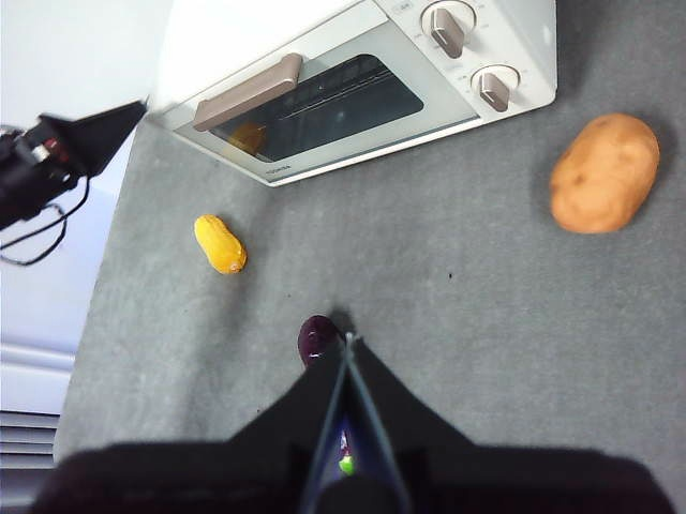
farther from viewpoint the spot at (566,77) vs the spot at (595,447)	the spot at (566,77)
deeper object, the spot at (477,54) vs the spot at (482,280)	the spot at (482,280)
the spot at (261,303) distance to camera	24 inches
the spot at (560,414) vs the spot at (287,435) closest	the spot at (287,435)
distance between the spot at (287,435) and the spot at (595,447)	13 inches
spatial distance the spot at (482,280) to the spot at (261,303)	12 inches
